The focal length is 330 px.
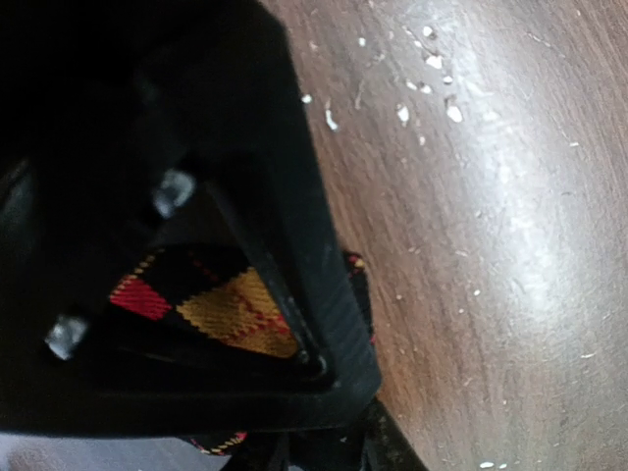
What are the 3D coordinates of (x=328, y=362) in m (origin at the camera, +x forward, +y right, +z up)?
(0.062, 0.001, -0.023)

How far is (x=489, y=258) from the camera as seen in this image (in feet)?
0.261

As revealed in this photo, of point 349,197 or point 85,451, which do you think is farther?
point 85,451

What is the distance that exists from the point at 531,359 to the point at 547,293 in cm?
2.1

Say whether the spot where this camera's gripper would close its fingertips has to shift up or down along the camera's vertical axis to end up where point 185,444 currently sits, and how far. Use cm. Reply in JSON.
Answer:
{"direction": "down", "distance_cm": 3.0}

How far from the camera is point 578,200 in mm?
72

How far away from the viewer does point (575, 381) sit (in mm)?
80

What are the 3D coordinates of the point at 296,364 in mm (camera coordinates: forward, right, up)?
(70, -6, -27)

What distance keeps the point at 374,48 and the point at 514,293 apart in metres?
0.076

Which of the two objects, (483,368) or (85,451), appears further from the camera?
(85,451)

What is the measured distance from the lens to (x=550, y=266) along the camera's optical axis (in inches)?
3.00

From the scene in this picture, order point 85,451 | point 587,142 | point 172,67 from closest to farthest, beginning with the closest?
point 172,67 → point 587,142 → point 85,451

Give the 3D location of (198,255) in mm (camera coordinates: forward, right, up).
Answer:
(95, -37, -3)

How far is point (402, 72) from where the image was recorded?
75mm

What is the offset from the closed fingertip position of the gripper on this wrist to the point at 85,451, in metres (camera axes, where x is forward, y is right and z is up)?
(0.043, -0.143, -0.071)

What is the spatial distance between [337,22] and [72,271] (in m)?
0.085

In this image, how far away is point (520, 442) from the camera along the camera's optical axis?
8.7cm

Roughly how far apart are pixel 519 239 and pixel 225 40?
0.081 meters

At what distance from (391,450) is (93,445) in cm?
17.2

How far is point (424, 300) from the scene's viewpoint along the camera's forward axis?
0.278 ft

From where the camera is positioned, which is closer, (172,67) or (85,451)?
(172,67)

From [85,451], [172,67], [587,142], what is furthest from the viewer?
[85,451]

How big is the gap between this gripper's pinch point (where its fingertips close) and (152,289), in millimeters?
67

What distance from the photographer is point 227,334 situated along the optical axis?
8.7cm

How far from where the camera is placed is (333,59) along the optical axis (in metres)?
0.078

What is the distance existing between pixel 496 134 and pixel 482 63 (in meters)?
0.020

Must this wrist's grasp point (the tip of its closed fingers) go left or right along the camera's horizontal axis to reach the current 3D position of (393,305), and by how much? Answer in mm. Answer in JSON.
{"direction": "right", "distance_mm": 18}
